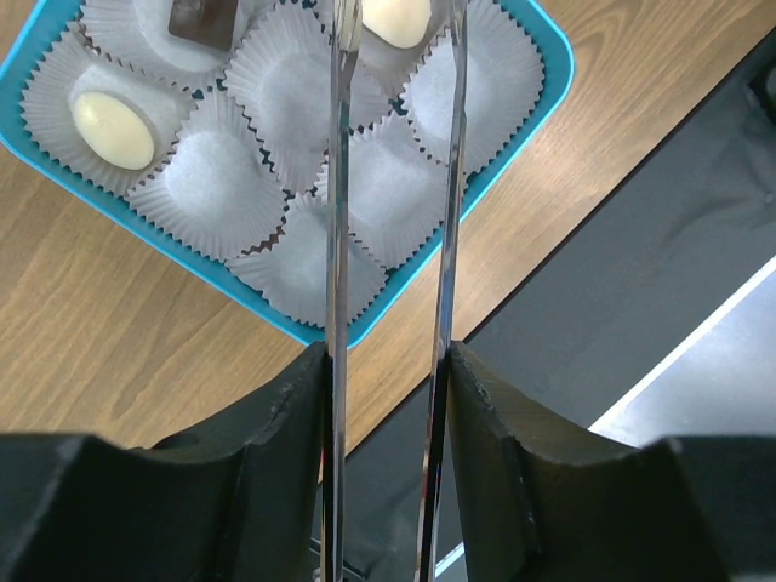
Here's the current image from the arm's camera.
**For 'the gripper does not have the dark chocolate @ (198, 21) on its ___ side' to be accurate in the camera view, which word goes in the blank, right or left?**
right

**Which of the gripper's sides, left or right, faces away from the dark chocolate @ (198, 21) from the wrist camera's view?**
right

